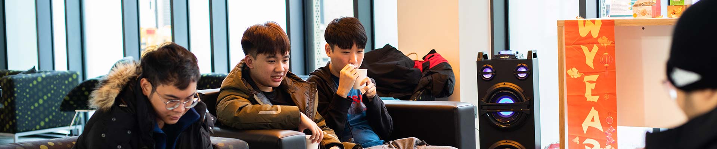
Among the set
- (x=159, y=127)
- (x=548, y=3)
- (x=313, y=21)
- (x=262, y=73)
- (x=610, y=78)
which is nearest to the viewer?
(x=159, y=127)

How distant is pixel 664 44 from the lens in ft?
10.7

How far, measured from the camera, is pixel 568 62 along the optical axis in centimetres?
339

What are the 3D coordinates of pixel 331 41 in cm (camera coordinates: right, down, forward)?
(-11, -14, 254)

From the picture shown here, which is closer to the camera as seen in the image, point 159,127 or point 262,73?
point 159,127

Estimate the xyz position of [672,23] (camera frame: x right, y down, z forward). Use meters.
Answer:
(1.57, -0.26, 3.05)

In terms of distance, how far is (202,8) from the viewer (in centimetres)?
612

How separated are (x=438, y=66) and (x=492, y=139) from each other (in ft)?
2.24

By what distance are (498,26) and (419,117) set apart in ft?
6.22

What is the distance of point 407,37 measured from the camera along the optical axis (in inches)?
165

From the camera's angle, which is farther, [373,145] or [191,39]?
[191,39]

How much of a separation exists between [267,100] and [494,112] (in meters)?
1.46

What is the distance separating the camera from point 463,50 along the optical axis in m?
3.93

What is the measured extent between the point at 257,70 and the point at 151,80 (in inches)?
24.6

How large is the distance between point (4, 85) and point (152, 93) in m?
4.68

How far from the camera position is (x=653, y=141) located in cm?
84

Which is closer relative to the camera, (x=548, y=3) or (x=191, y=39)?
(x=548, y=3)

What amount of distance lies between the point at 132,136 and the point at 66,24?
556 cm

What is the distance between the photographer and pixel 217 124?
2.28 metres

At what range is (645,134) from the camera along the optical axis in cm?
89

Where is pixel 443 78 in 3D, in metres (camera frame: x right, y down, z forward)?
(0.51, 0.03, 3.70)

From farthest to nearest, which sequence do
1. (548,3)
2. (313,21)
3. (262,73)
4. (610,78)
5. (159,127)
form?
1. (313,21)
2. (548,3)
3. (610,78)
4. (262,73)
5. (159,127)

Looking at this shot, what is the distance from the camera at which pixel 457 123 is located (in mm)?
2648
